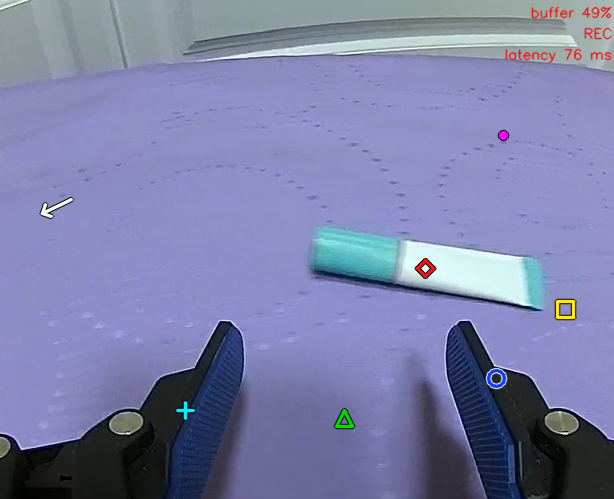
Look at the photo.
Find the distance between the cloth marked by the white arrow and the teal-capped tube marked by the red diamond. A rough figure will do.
182 millimeters
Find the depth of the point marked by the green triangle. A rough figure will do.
141 millimeters
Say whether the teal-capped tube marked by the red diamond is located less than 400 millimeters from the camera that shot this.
Yes
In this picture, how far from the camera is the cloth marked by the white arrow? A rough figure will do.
207 millimeters
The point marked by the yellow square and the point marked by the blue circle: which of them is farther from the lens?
The point marked by the yellow square
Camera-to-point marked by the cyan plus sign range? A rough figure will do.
86 millimeters
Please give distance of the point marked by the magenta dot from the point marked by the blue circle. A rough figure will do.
177 millimeters
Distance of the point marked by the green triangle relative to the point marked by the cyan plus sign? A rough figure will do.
68 millimeters
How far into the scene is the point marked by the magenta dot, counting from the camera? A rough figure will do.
230 millimeters
